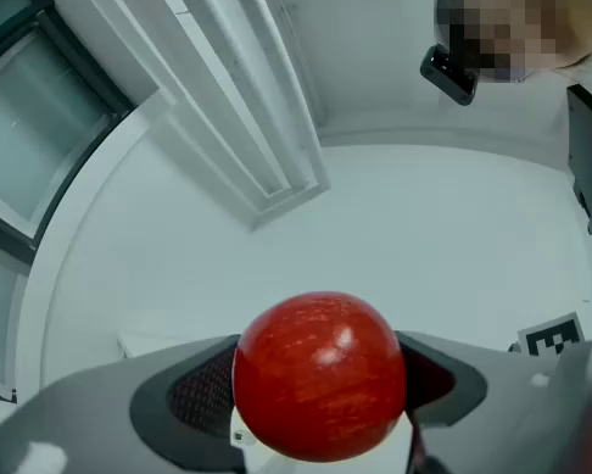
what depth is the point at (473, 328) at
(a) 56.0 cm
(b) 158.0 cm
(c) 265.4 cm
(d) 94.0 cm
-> a
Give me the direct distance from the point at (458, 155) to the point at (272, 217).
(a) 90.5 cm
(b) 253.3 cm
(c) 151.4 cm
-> c
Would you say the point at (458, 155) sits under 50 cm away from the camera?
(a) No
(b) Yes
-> a
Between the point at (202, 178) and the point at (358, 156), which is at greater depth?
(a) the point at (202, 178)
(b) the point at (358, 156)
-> b
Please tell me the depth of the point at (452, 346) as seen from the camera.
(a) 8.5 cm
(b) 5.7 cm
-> b
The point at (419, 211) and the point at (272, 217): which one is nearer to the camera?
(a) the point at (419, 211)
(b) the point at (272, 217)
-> a
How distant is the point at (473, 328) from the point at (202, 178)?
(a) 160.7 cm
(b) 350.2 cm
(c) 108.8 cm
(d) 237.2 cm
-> a
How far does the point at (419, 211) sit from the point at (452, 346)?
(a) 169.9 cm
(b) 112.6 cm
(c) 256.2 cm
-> b
